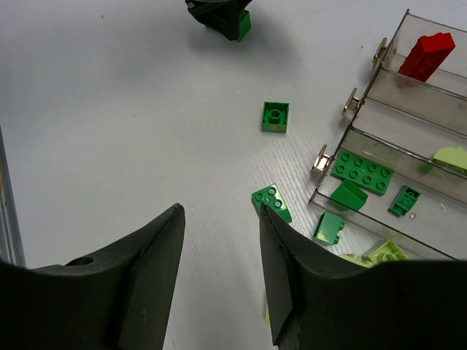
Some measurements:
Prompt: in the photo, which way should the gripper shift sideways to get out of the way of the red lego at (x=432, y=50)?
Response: left

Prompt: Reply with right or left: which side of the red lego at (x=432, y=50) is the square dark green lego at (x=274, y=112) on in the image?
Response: left

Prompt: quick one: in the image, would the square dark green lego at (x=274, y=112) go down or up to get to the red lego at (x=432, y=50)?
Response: up

